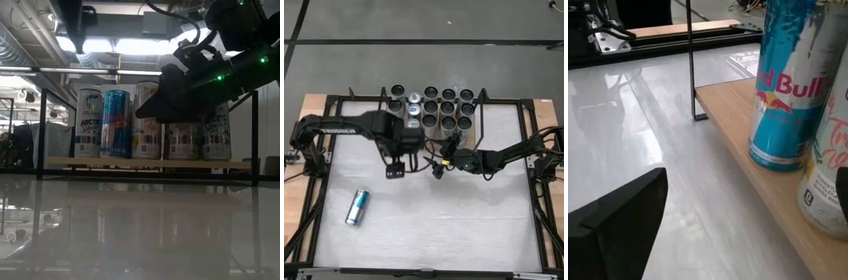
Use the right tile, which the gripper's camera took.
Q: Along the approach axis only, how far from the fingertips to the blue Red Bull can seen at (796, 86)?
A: About 60 mm along the axis.
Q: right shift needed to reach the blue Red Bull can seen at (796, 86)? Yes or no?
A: Yes
